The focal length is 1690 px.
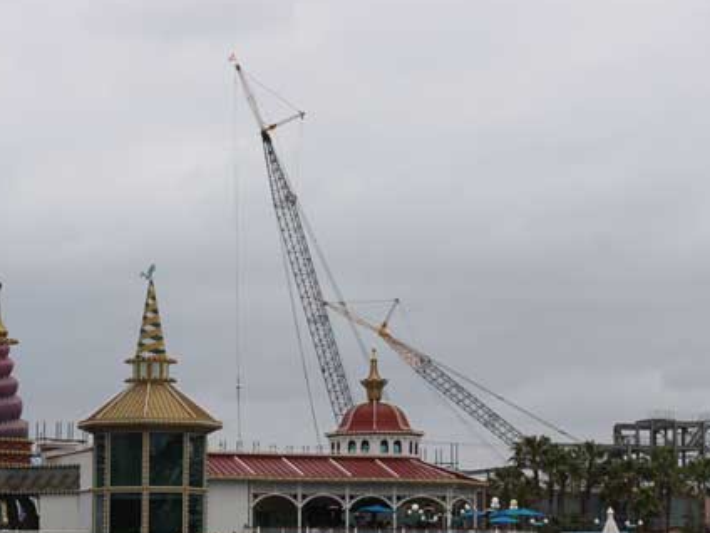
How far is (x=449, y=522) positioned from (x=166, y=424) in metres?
14.6

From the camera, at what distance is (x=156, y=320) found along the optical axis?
78078 mm

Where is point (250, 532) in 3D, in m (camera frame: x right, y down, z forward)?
(-4.62, 11.73, 74.77)

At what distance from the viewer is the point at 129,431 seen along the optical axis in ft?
245

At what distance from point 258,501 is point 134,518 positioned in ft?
23.2

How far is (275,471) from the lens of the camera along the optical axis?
260 ft

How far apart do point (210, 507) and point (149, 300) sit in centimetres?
994

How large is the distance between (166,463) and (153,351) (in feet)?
18.8

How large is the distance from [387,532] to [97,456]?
13290 mm

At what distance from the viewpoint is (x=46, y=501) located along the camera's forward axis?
79.3m

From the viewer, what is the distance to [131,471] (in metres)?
74.5

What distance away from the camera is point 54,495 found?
78.9 m

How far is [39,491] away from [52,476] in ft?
3.73

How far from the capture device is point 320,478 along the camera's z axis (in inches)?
3108

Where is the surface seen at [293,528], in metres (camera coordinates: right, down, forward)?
(-2.80, 12.01, 77.49)

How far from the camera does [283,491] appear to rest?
78799mm

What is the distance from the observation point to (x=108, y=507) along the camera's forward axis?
2928 inches

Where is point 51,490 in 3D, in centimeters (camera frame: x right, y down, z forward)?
(-1417, 1042, 7906)
